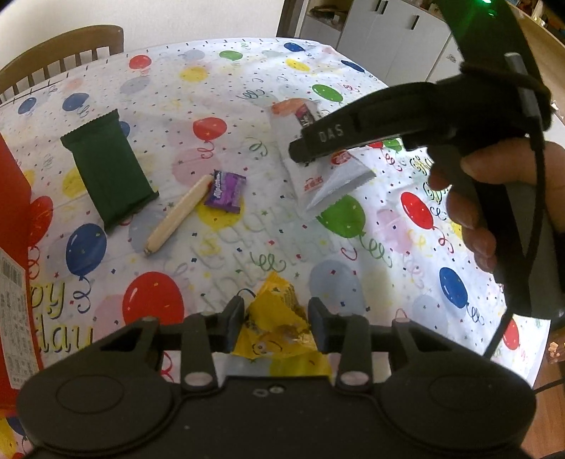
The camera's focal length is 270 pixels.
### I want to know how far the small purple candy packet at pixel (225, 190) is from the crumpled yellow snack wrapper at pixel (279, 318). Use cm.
Roughly 11.6 cm.

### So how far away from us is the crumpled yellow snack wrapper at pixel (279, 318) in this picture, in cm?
Roughly 12.6 cm.

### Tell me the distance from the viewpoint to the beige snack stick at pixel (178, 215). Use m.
Roughly 0.184 m.

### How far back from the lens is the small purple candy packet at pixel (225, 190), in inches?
Roughly 8.0 in.

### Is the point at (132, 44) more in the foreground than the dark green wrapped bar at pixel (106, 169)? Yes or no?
No.

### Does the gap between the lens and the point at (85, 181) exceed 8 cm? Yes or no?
Yes.

